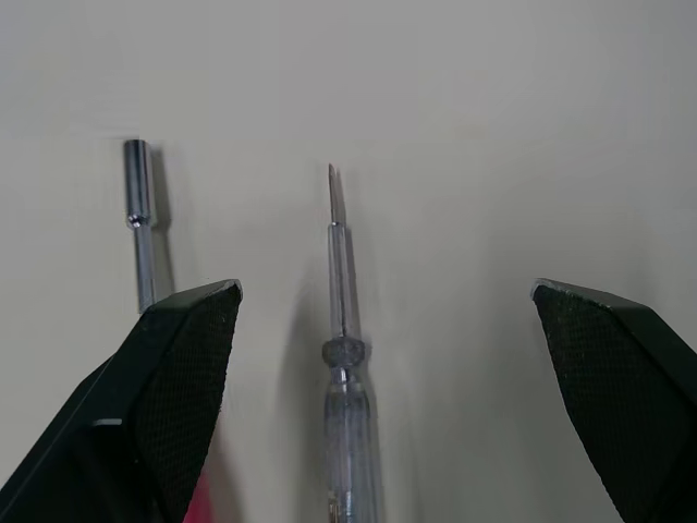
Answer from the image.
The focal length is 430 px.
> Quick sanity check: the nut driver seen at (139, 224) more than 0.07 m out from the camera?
yes
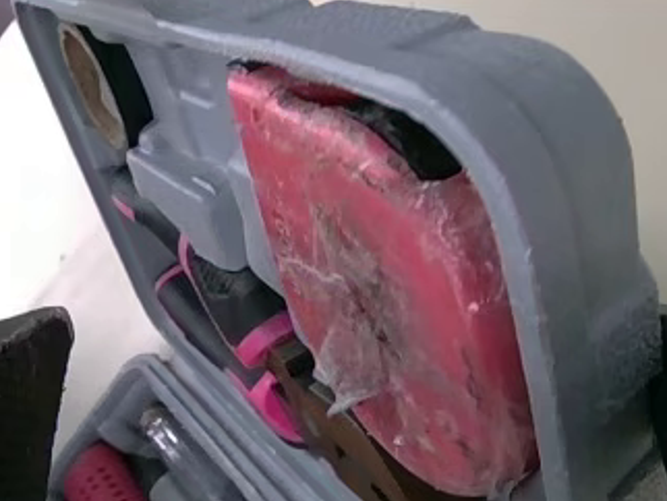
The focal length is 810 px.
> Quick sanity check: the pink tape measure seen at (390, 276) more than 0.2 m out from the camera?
no
